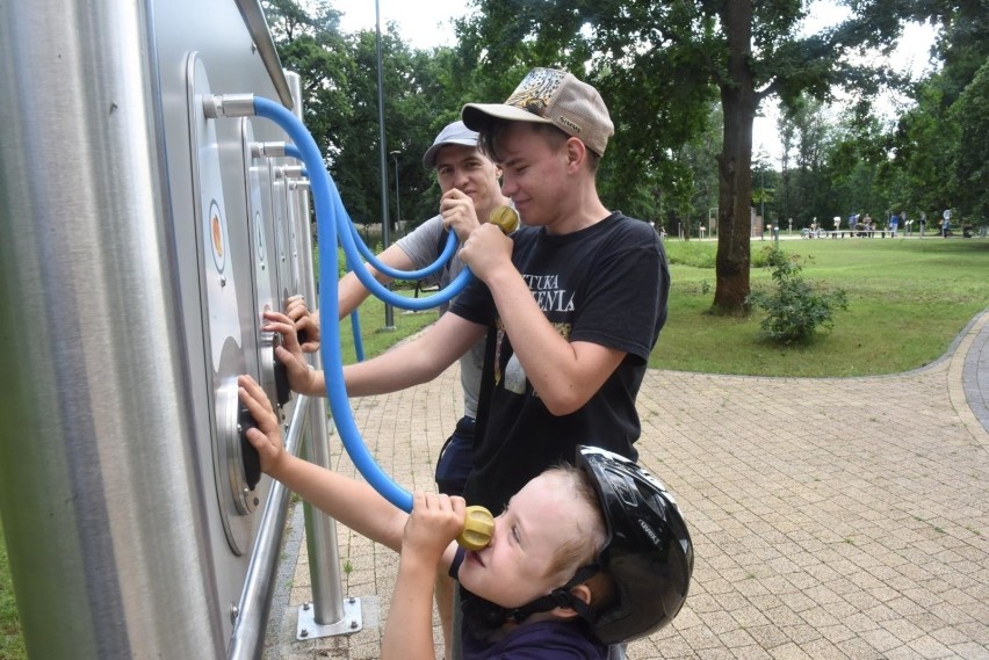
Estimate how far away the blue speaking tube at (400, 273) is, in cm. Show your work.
Endpoints: (352, 237), (457, 245)
Physical size ≈ 25.5 cm
Size in pixels = √((457 − 352)² + (245 − 237)²) = 105 px
Focal length ≈ 720 px
Distance = focal length × physical size / size in pixels = 720 × 25.5 / 105 = 174.9 cm
